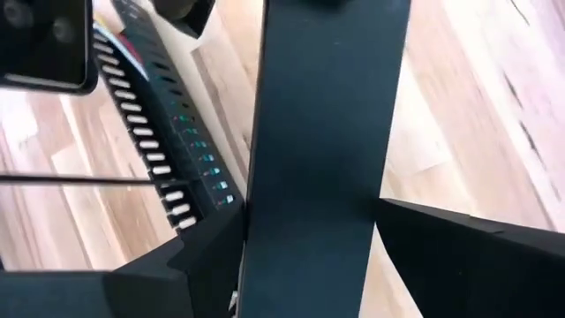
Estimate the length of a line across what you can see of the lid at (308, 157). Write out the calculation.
Physical span: about 4.8 cm
Edge pixels: (253, 152), (383, 164)
Apparent span = sqrt((383 - 253)^2 + (164 - 152)^2) = 131 px
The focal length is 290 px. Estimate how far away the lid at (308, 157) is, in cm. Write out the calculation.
Distance = focal length * physical span / apparent span = 290 * 4.8 / 131 = 10.6 cm
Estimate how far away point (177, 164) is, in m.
0.290
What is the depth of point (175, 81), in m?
0.282
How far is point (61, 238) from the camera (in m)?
0.346
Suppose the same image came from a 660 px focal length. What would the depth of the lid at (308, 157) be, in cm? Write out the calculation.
Distance = focal length * physical span / apparent span = 660 * 4.8 / 131 = 24.2 cm
